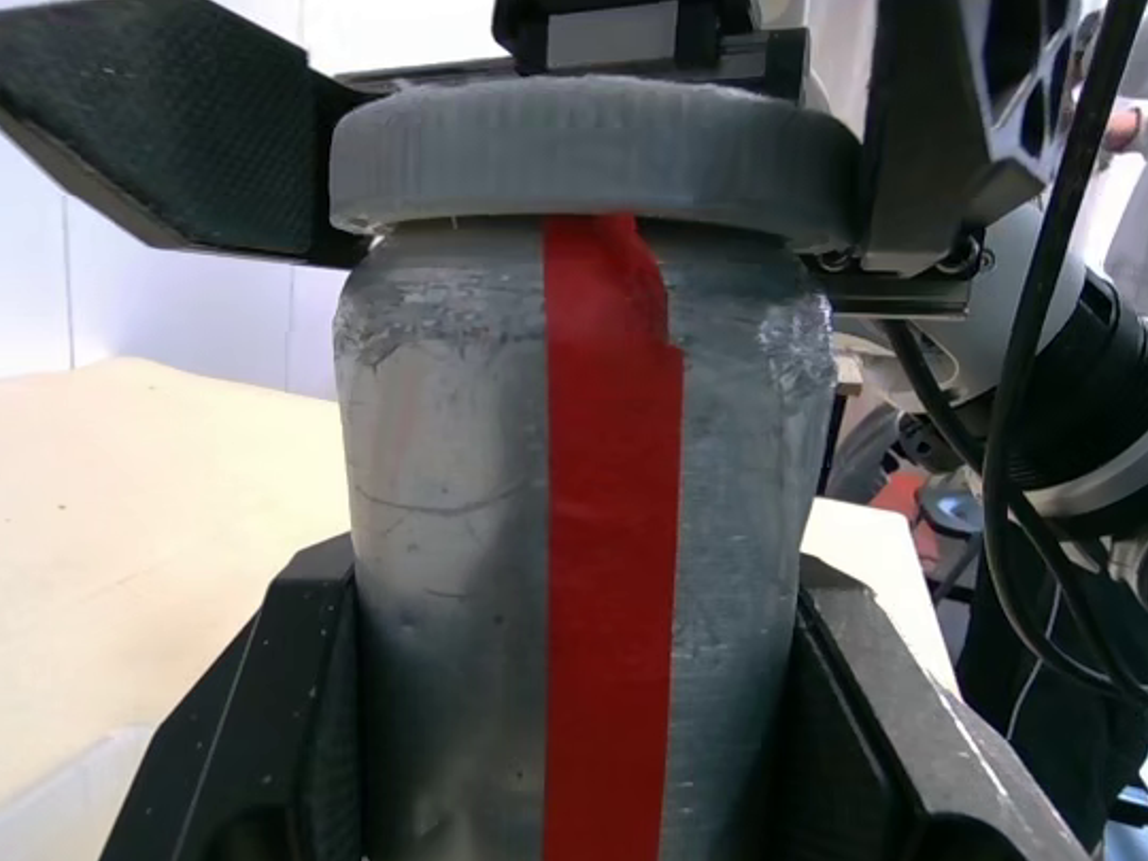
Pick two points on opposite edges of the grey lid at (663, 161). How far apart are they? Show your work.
Actual size ≈ 4.2 cm
Edges: (333, 146), (858, 171)
Size in the image = √((858 − 333)² + (171 − 146)²) = 526 px
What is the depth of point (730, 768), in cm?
7.0
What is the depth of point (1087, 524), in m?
0.244
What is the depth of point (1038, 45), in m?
0.065
